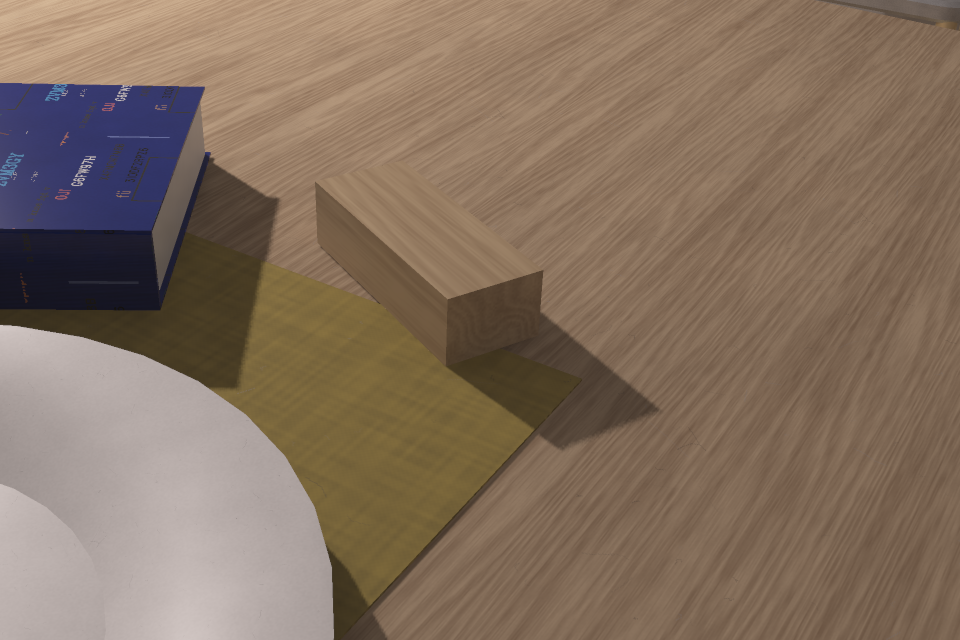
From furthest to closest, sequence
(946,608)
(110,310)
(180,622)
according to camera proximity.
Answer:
1. (110,310)
2. (946,608)
3. (180,622)

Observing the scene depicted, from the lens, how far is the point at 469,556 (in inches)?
12.23

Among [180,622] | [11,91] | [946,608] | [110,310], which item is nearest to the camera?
[180,622]

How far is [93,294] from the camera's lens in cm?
39.4

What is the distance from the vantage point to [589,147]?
0.518m

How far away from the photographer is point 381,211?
410 mm

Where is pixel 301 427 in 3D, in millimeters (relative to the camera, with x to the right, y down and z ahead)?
(-51, 31, 351)

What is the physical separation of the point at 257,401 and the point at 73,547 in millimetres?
75

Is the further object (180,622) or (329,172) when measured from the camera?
(329,172)

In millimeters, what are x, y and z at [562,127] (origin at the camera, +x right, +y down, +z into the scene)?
(36, -84, 534)

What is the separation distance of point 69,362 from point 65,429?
2.7 cm

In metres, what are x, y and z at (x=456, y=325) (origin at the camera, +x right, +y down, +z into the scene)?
(-0.007, 0.002, 0.372)

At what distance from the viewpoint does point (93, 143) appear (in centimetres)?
43.4

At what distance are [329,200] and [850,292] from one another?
184mm

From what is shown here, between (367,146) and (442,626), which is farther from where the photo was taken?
(367,146)

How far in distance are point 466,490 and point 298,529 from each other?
0.054 meters

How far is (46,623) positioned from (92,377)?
8.4 centimetres

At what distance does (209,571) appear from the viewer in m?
0.286

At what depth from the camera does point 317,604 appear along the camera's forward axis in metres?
0.273

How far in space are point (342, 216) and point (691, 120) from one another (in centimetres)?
20.0

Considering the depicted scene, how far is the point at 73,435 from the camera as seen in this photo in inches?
12.90

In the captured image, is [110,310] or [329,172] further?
[329,172]

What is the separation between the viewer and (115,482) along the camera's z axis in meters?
0.314
